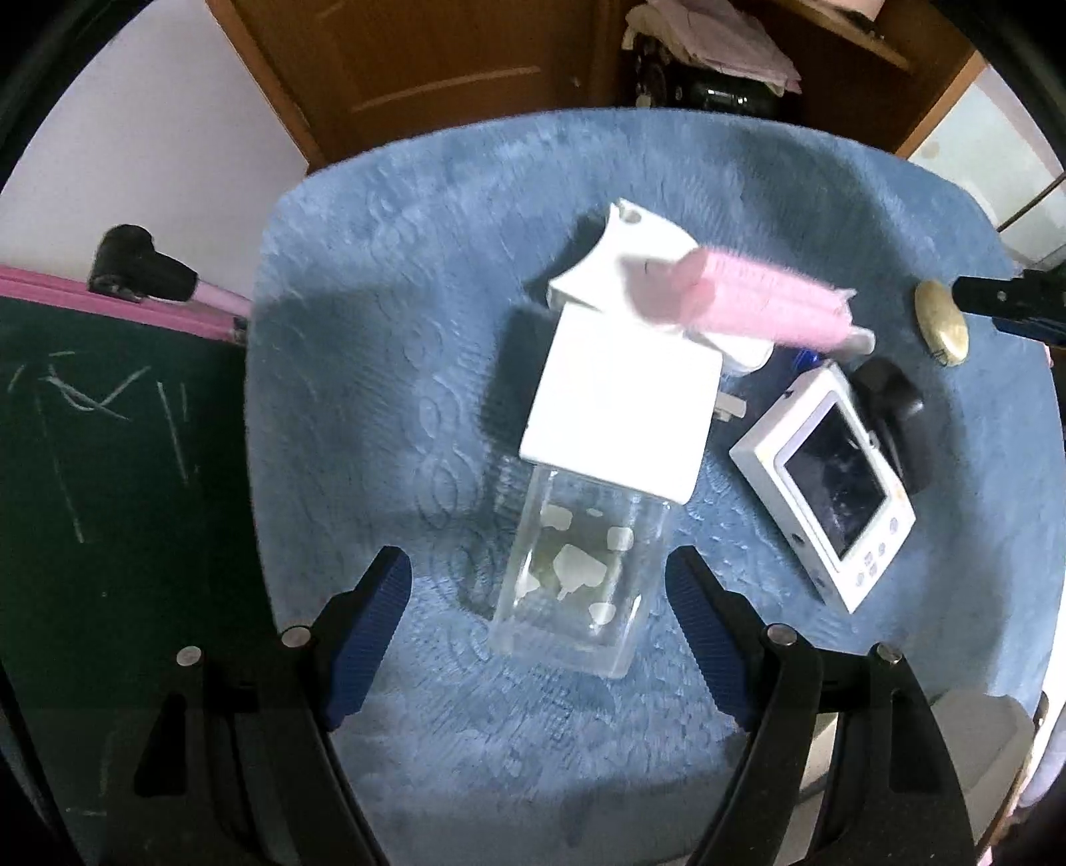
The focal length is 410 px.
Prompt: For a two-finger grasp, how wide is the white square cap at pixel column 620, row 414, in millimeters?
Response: It measures about 55 millimeters.

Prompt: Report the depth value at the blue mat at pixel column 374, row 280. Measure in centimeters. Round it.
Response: I'd say 16 centimeters.

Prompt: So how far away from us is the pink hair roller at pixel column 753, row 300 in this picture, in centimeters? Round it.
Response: Estimated at 11 centimeters.

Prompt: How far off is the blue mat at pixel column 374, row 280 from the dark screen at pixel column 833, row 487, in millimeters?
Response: Around 203 millimeters, point to point.

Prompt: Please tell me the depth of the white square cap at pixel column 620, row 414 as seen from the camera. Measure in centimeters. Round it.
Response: 12 centimeters or so.

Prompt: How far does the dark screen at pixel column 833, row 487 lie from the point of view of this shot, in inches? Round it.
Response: The depth is 5 inches.

